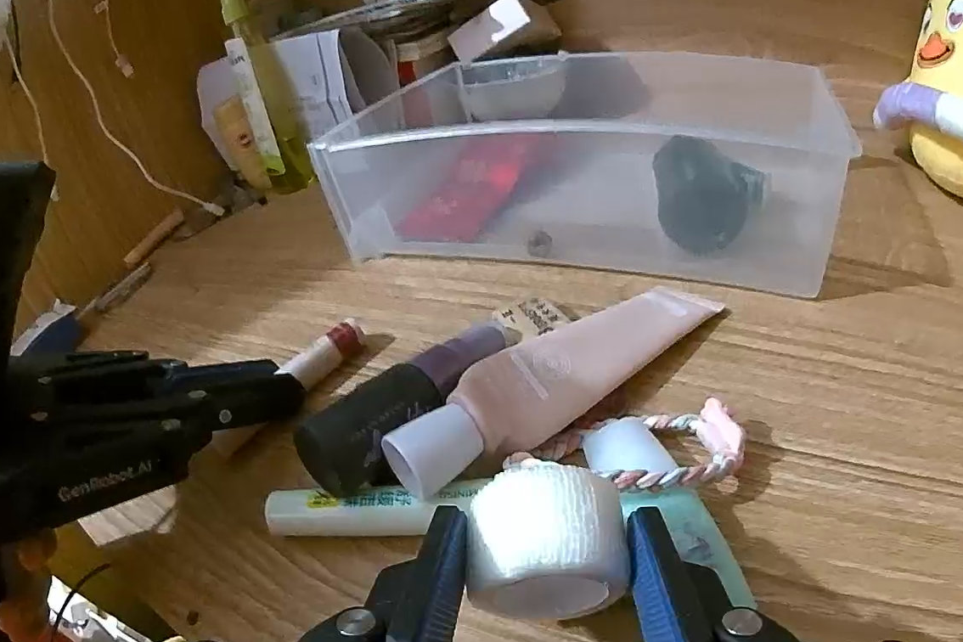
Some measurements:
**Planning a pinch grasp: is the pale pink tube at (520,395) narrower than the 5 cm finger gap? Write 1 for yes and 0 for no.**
1

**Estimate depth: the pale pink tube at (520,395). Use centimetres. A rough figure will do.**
16

